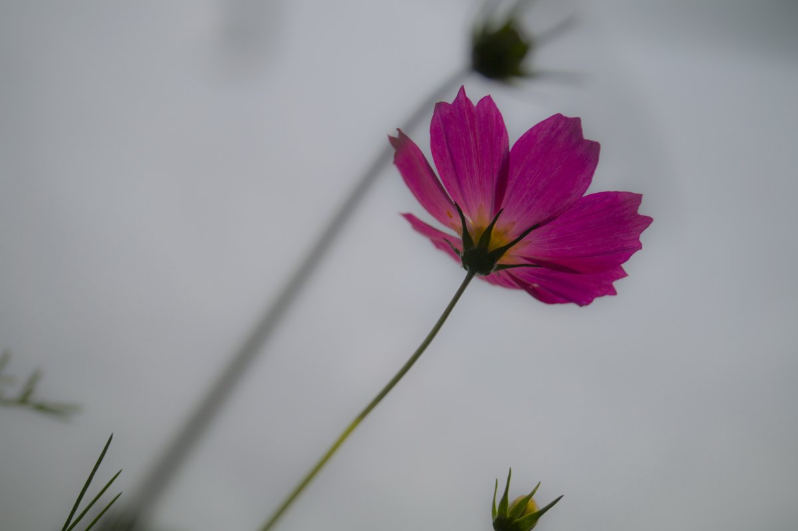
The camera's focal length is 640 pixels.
Question: Does the flower calyx @ (483, 250) surpass 0.06 m in width? (yes/no)
Answer: No

Question: Tell me how long the pink petal @ (471, 154) is, end to end.
Answer: Approx. 0.034 m

Question: Any idea how wide the pink petal @ (471, 154) is?
Answer: Approx. 0.018 m

Question: Could you tell me how long the pink cosmos flower is in the real world?
Answer: Approx. 0.065 m

